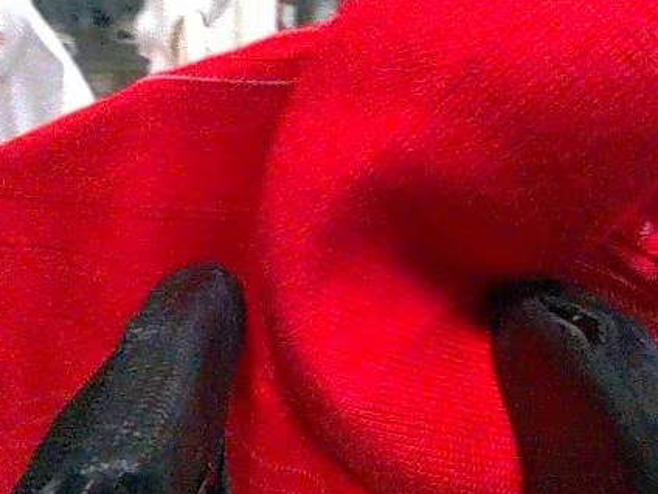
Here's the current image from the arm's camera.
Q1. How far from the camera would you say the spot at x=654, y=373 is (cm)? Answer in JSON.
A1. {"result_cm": 7.0}

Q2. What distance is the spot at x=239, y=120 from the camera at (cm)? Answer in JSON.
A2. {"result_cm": 10.6}

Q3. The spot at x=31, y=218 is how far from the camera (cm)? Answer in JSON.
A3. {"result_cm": 11.9}

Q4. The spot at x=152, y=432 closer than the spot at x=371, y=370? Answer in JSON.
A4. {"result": true}

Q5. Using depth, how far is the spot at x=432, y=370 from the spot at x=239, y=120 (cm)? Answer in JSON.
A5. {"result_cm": 5.2}

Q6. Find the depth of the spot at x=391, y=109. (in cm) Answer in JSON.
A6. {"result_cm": 8.1}

